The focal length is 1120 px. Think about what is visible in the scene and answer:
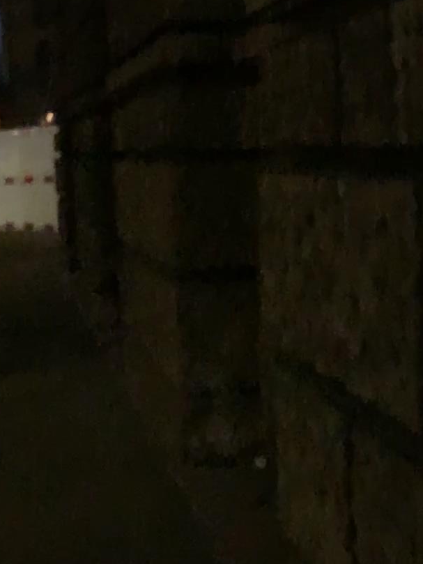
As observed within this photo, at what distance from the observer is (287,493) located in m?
2.86

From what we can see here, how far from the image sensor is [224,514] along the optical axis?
4044 millimetres

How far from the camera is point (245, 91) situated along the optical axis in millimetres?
4318

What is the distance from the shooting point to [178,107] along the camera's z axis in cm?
462

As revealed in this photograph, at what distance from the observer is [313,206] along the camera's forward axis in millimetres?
2588

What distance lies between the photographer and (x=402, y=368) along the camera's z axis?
2039 millimetres

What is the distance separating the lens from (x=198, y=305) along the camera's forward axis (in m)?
4.81

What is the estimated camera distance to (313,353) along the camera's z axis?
8.59 feet

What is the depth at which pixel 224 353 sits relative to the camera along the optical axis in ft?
15.8
